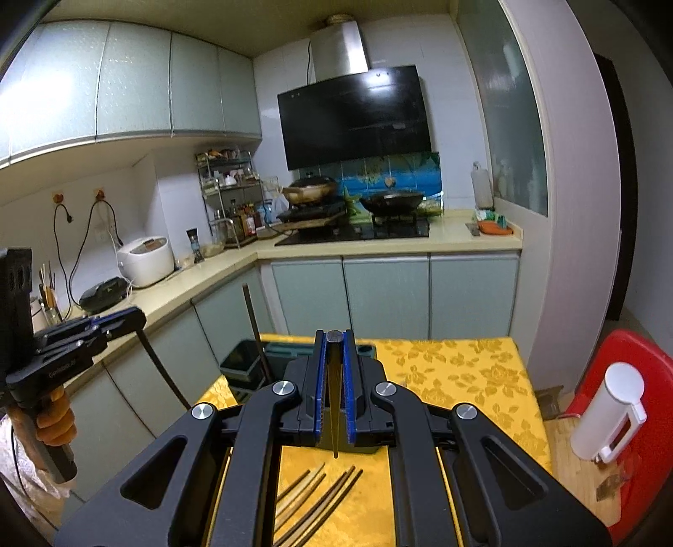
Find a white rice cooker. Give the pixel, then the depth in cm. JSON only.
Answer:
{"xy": [146, 261], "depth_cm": 93.0}

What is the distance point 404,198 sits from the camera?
43.07 inches

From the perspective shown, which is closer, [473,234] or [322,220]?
[473,234]

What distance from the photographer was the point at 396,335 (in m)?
1.158

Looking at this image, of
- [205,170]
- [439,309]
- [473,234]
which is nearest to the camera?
[473,234]

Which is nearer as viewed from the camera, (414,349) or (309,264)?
(414,349)

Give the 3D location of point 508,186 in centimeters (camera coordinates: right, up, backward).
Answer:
(80.3, 41.5, -94.8)

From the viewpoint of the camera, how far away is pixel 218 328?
1.000 metres

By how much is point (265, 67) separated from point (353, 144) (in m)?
0.965

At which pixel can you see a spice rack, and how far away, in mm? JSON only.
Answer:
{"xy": [229, 189], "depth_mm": 1412}

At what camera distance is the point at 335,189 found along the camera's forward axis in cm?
131.2

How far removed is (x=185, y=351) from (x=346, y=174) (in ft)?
4.233

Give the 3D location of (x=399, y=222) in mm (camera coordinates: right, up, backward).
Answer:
(338, 280, -1303)

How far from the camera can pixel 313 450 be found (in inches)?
13.54

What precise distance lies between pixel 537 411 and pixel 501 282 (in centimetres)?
72.1

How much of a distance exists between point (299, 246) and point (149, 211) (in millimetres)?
888

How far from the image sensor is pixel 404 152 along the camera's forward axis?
4.040ft

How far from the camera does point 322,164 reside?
1400 millimetres

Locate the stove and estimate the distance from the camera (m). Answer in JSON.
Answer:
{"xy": [358, 232], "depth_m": 1.252}

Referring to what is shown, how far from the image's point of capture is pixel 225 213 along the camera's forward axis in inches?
54.96

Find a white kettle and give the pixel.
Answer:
(612, 415)
